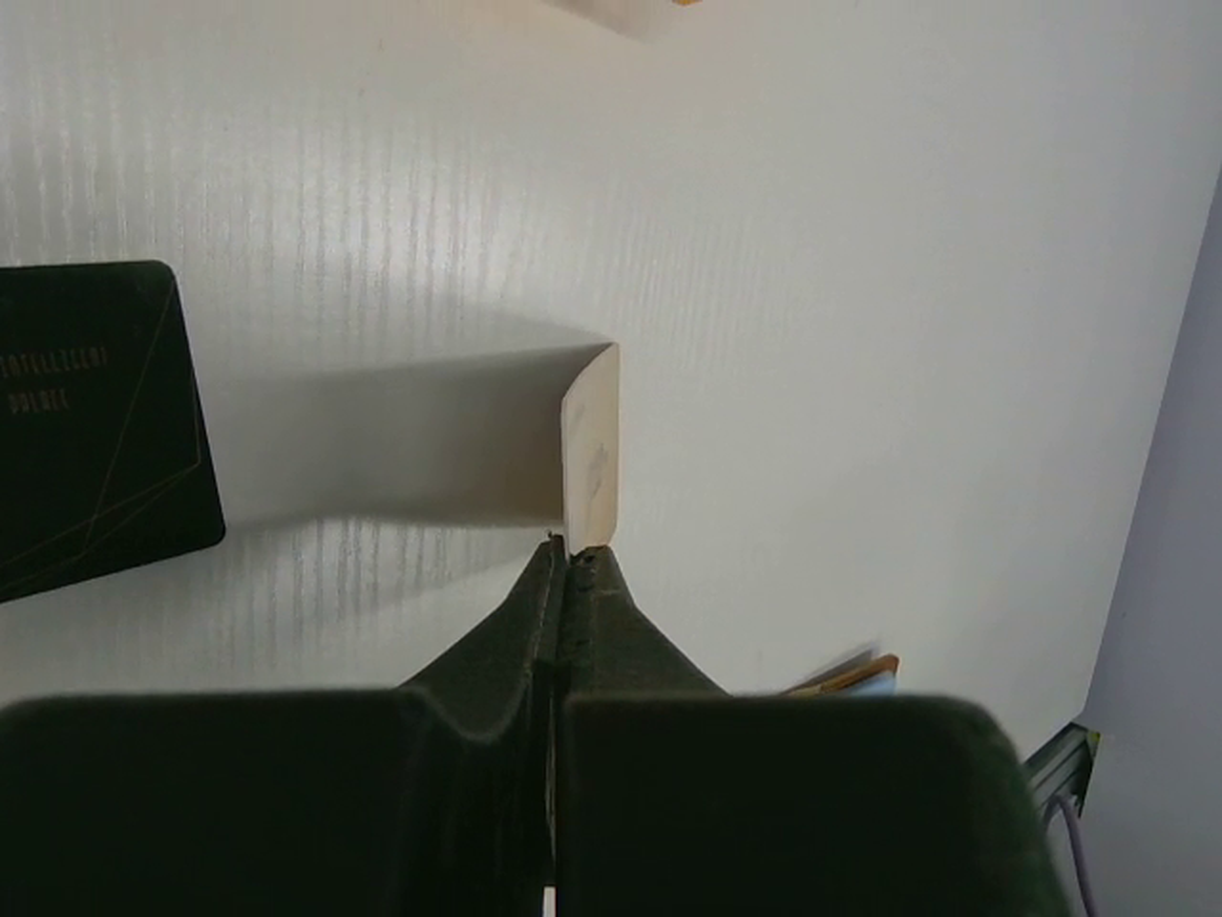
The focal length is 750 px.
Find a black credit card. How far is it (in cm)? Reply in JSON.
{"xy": [107, 478], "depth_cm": 12.9}
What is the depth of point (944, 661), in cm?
41.9
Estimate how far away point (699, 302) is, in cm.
22.1
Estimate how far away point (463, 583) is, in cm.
18.7
